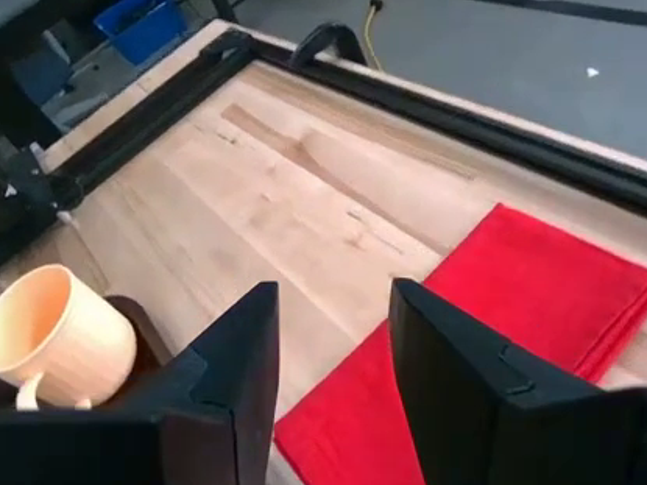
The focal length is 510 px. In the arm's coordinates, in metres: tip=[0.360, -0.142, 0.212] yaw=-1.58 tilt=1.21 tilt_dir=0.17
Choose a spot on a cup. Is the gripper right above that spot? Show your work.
Cup: pixel (53, 345)
Spot straight below the gripper: below the image
Gap right in the image ≈ -0.236 m
Gap up in the image ≈ 0.117 m
Image right, in the arm's axes = (cos(yaw), sin(yaw)) = (cos(-1.58), sin(-1.58)) = (-0.009, -1.000)
Image up, in the arm's axes = (-sin(yaw), cos(yaw)) = (1.000, -0.009)
Move = gap right × image right + gap up × image up = -0.236 × (-0.009, -1.000) + 0.117 × (1.000, -0.009) = (0.119, 0.235) m
Target = tip + move = (0.360, -0.142) + (0.119, 0.235) = (0.479, 0.093) m
Length of the move = √(0.119² + 0.235²) = 0.263 m
Lined up (within 0.02 m)? 0.263 ≥ 0.02, so no
